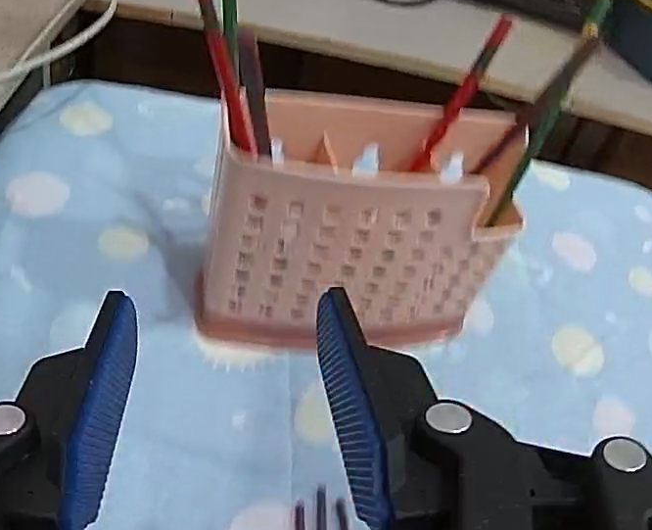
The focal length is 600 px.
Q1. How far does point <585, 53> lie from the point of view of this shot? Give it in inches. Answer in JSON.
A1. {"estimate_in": 12.8}

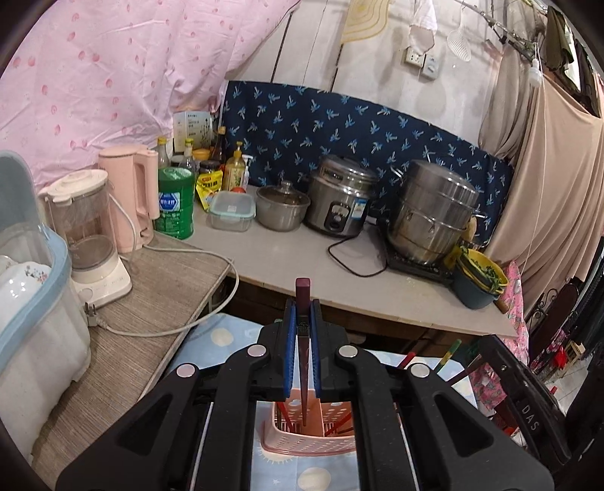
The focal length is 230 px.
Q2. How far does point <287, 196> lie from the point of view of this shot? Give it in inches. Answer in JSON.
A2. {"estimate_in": 29.9}

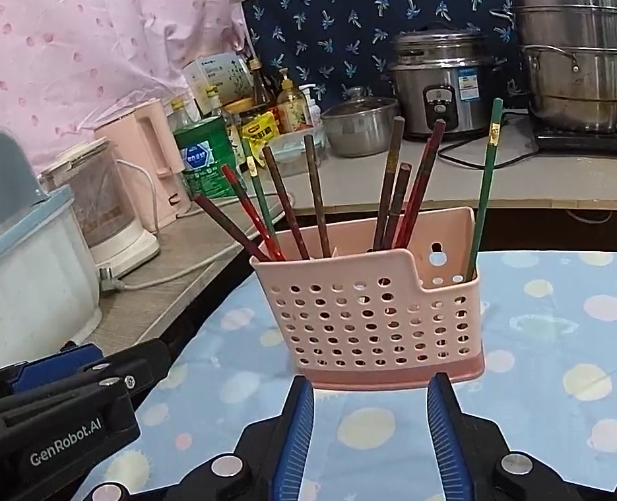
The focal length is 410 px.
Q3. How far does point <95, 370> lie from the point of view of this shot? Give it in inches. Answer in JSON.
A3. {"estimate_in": 4.8}

